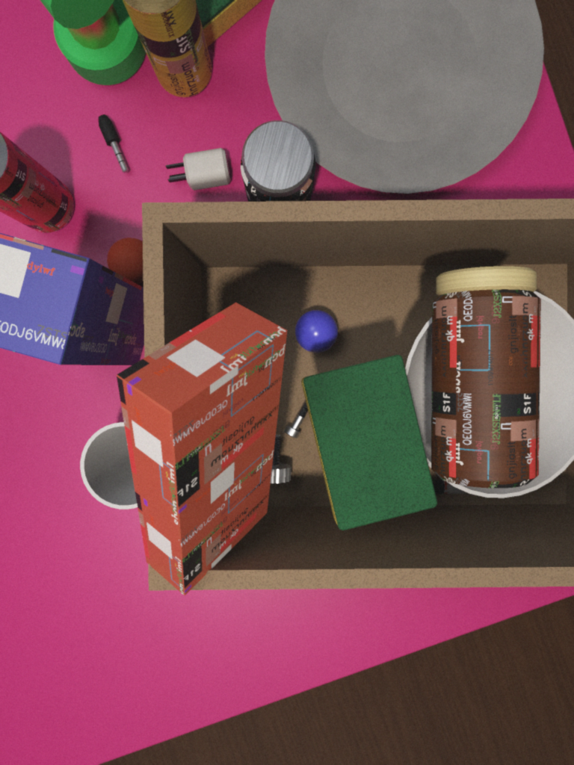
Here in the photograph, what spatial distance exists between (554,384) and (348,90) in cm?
33.4

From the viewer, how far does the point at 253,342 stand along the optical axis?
0.946 ft

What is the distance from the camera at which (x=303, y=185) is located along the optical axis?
442 mm

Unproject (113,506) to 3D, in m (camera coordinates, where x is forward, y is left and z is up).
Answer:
(0.445, 0.140, -0.100)

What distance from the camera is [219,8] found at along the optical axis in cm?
49.3

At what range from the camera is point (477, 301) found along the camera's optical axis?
14.31 inches

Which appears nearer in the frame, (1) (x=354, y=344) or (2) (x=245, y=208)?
(2) (x=245, y=208)

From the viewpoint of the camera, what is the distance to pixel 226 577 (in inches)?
14.71

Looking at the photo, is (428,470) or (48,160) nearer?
(428,470)

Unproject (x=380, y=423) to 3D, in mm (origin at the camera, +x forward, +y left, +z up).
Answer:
(401, -68, -30)

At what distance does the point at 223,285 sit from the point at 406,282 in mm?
176

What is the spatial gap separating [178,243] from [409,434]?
0.738 feet

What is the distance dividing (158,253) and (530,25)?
0.419 metres

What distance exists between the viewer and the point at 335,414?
0.399m

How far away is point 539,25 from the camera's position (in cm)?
50.7

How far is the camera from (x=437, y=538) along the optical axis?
43.8cm

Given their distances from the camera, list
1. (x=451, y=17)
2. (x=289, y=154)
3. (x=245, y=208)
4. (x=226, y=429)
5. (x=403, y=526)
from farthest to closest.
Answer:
1. (x=451, y=17)
2. (x=403, y=526)
3. (x=289, y=154)
4. (x=245, y=208)
5. (x=226, y=429)
